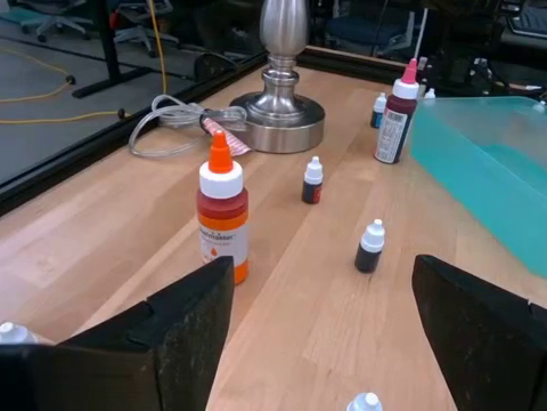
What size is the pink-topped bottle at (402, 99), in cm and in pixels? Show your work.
Real span ≈ 12.0 cm
Edge pixels: (385, 162), (414, 59)
Apparent span = √((414 - 385)² + (162 - 59)²) = 107 px
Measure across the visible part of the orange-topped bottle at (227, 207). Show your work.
Real span ≈ 3.3 cm
Edge pixels: (197, 207), (247, 207)
Apparent span = 247 - 197 = 50 px
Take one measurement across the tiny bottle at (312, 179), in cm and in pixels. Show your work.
Real span ≈ 4.8 cm
Edge pixels: (310, 203), (315, 157)
Apparent span = √((315 - 310)² + (203 - 157)²) = 46 px
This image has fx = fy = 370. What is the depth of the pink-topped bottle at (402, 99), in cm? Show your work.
Depth = focal length · real span / apparent span = 370 · 12.0 / 107 = 41.5 cm
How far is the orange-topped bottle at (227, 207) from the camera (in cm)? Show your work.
Depth = focal length · real span / apparent span = 370 · 3.3 / 50 = 24.4 cm
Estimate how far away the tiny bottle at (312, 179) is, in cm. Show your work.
Depth = focal length · real span / apparent span = 370 · 4.8 / 46 = 38.6 cm
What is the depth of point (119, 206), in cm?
35.0
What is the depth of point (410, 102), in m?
0.410
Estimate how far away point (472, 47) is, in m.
0.640
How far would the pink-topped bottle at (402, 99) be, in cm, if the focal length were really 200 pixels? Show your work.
Depth = focal length · real span / apparent span = 200 · 12.0 / 107 = 22.4 cm
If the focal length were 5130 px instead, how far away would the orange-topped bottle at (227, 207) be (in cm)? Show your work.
Depth = focal length · real span / apparent span = 5130 · 3.3 / 50 = 338.6 cm
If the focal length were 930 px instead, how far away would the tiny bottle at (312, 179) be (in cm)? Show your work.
Depth = focal length · real span / apparent span = 930 · 4.8 / 46 = 97.0 cm
